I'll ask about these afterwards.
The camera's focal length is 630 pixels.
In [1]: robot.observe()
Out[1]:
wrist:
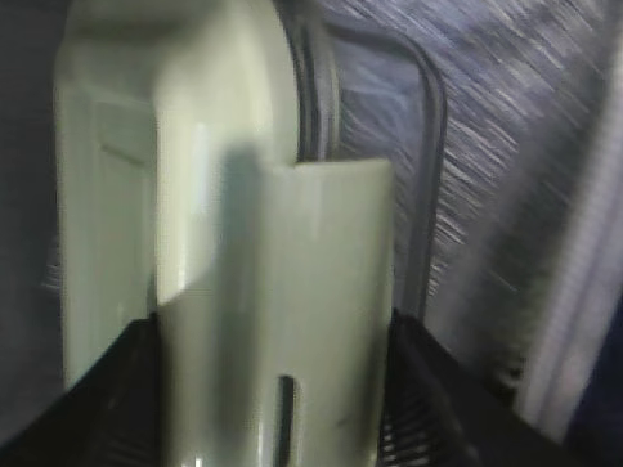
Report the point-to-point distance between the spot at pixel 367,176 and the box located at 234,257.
About 2.4 centimeters.
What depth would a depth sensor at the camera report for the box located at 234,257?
About 9.7 centimeters.
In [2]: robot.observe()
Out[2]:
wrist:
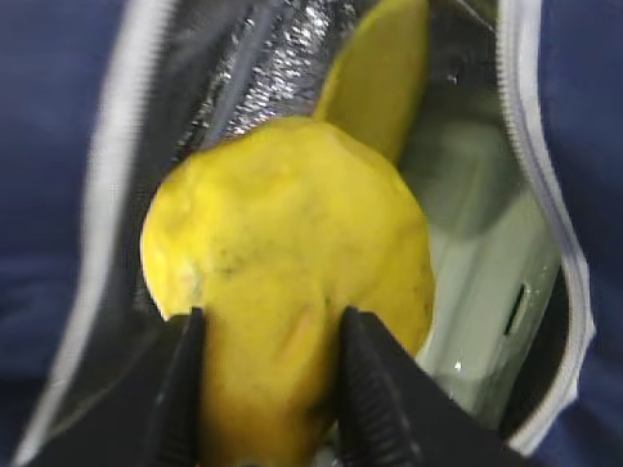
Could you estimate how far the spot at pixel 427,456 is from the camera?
About 7.4 centimeters.
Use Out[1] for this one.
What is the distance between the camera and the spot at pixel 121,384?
About 8.9 centimeters.
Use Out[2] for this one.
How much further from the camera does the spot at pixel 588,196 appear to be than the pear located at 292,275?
About 4.6 centimeters.
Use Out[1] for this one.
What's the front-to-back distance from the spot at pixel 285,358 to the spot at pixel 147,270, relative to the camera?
About 2.2 centimeters.
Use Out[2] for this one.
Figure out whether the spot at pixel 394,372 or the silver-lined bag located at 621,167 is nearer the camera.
The spot at pixel 394,372.
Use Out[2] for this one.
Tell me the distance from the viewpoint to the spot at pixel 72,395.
About 22.5 centimeters.
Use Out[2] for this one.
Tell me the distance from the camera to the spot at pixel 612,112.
About 14.3 centimeters.
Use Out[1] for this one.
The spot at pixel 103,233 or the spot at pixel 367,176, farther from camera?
The spot at pixel 103,233.
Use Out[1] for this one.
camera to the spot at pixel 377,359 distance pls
About 10.9 centimeters.
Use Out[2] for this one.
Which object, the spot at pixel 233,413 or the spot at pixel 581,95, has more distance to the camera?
The spot at pixel 581,95.
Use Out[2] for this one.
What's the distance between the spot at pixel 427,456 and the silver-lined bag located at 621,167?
About 9.9 centimeters.
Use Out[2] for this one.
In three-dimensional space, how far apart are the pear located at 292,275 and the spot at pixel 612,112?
About 8.5 centimeters.
